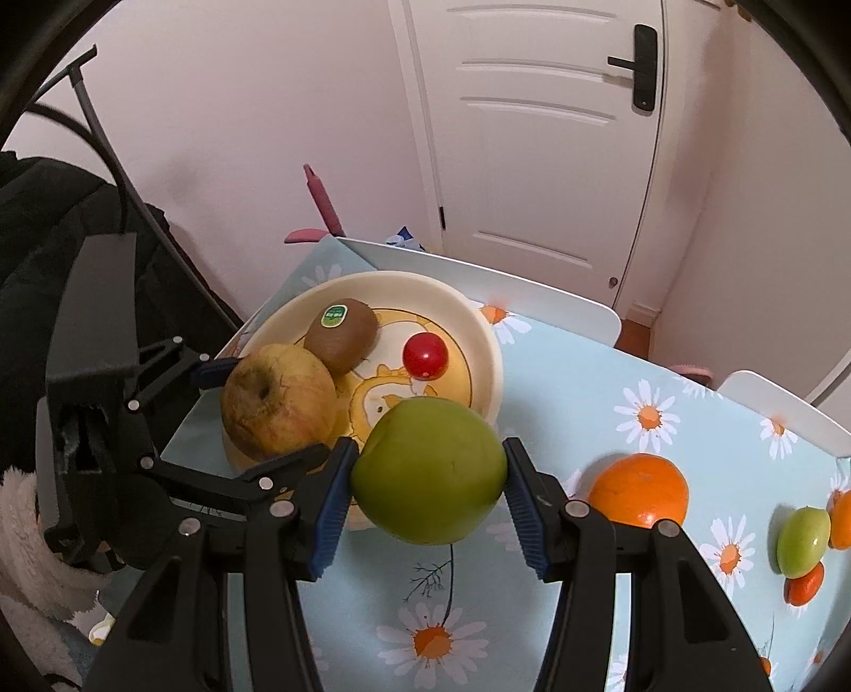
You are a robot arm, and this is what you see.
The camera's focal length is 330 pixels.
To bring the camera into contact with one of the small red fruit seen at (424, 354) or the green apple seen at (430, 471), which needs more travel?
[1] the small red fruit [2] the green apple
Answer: [1]
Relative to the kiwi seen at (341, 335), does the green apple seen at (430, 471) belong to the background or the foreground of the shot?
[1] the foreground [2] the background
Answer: [1]
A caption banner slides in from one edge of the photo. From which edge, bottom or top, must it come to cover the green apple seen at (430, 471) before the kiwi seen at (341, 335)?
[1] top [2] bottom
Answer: [2]
